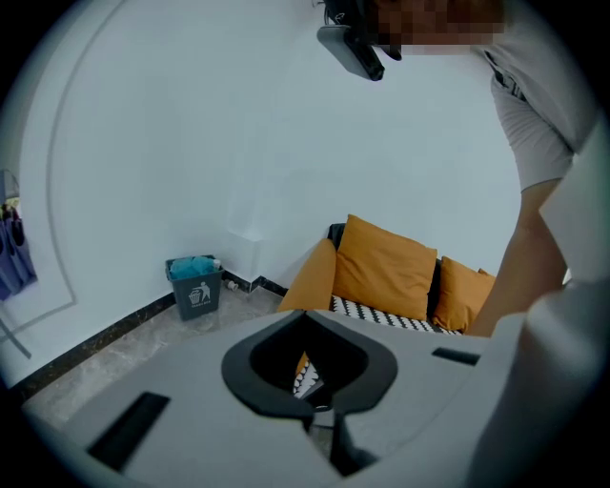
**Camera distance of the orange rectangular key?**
Not in view

**Distance between the grey bin located at column 195, row 286 and the surface at column 294, row 167 please**
900 mm

